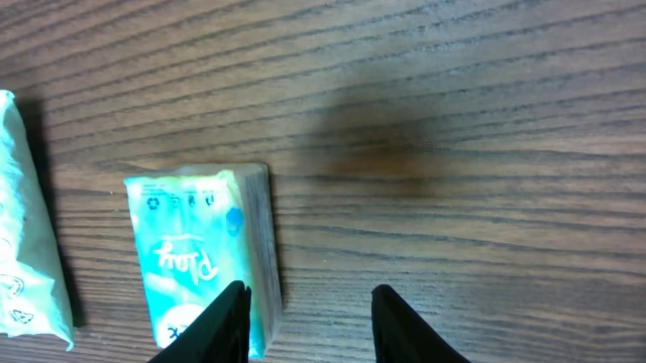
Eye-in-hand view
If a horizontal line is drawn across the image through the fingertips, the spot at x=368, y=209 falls above it.
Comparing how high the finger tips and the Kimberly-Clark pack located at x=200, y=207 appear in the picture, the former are lower.
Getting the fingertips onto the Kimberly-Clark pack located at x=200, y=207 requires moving 0.04 m left, 0.02 m up and 0.03 m forward.
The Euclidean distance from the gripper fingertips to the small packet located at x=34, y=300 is 0.15 m.
